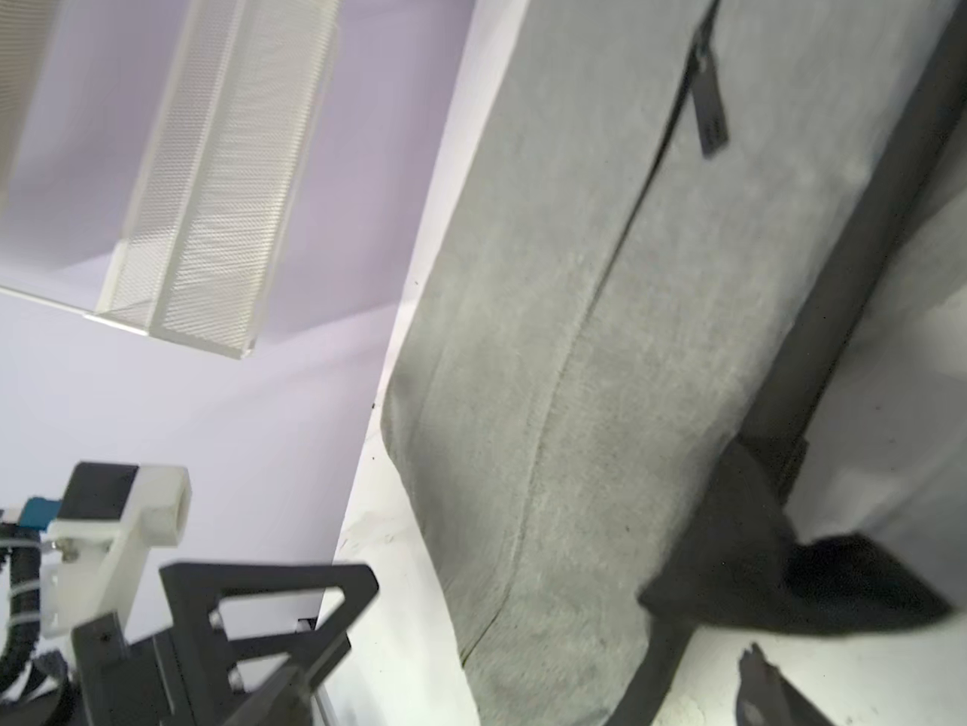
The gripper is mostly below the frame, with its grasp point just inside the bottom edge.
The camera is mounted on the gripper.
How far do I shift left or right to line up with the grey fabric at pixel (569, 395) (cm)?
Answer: 1.7 centimetres right or so.
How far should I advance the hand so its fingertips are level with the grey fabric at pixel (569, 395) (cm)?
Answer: 10.0 centimetres forward.
